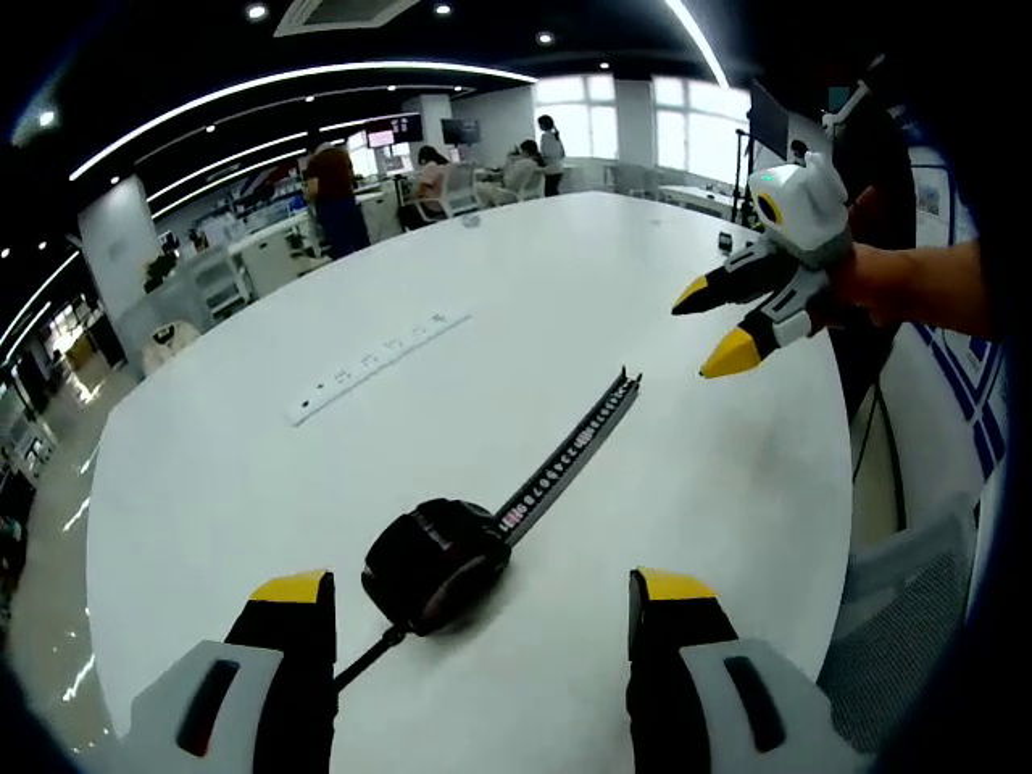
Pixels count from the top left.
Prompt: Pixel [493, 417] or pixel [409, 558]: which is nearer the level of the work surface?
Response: Pixel [493, 417]

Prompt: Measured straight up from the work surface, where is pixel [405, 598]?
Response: 6.8 cm

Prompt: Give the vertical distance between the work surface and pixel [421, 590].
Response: 7.2 cm

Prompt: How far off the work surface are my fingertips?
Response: 11.7 cm

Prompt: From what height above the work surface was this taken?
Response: 23.9 cm

